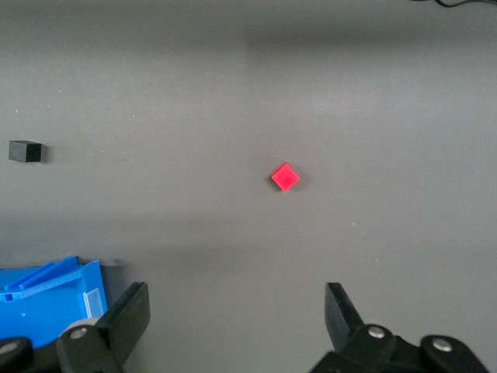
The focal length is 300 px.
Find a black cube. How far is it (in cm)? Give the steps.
Position in the image: (25, 151)
Endpoints: (24, 161), (26, 140)
Size in the image = sqrt((26 - 24)^2 + (161 - 140)^2) = 21 px
Real size ≈ 3.9 cm
Distance = focal length * real size / size in the image = 300 * 3.9 / 21 = 55.7 cm
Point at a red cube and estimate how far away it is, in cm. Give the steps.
Position in the image: (285, 177)
Endpoints: (277, 169), (293, 186)
Size in the image = sqrt((293 - 277)^2 + (186 - 169)^2) = 23 px
Real size ≈ 4.1 cm
Distance = focal length * real size / size in the image = 300 * 4.1 / 23 = 53.5 cm
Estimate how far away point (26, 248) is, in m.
0.62
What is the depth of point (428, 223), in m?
0.56
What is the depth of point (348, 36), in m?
0.52
